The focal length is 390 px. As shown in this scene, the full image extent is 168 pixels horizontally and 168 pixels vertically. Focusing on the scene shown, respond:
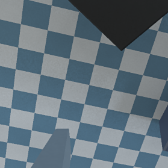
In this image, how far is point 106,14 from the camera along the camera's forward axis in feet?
0.566

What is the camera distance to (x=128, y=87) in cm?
23.7

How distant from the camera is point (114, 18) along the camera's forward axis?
0.568 ft

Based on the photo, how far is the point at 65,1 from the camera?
0.690ft

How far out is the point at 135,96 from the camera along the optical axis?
0.240 meters

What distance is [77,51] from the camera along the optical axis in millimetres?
226

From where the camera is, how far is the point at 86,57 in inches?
8.97
